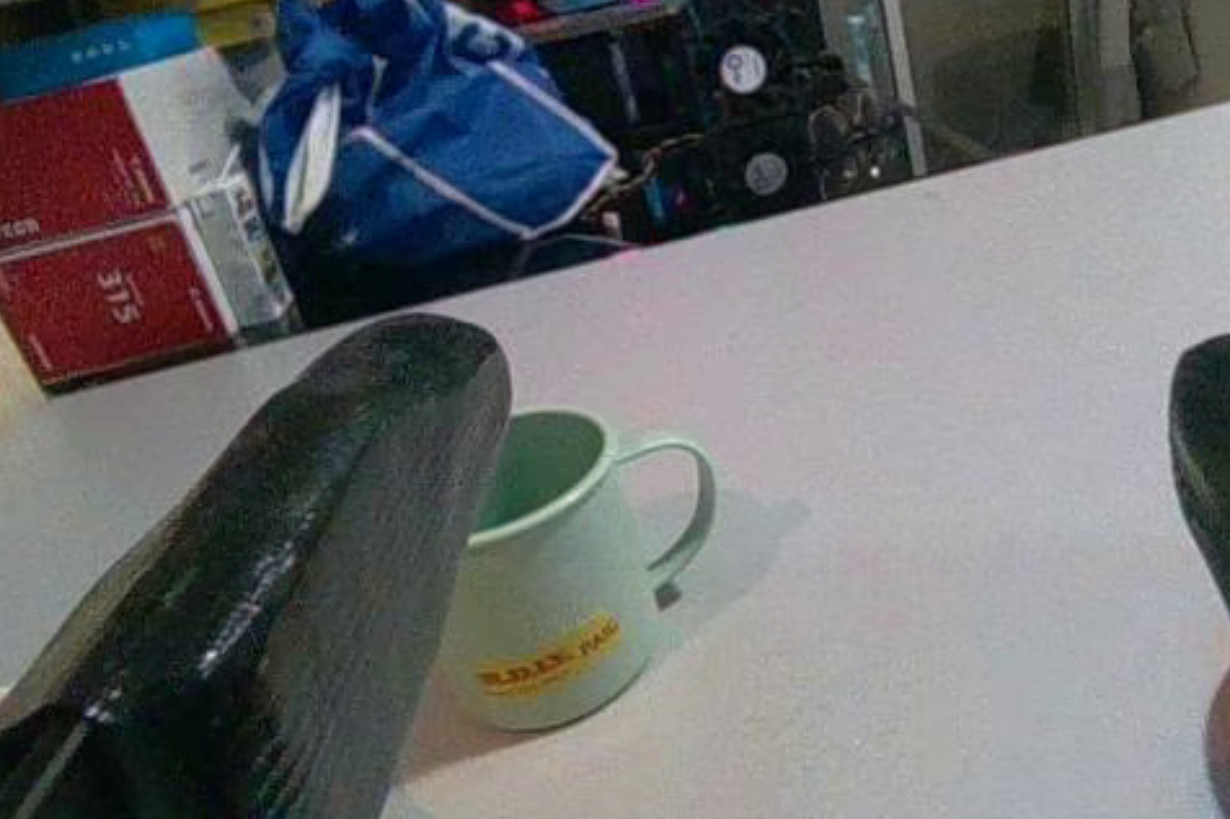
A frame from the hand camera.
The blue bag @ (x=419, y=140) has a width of 25.7 cm.
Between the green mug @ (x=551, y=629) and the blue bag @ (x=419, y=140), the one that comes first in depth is the green mug.
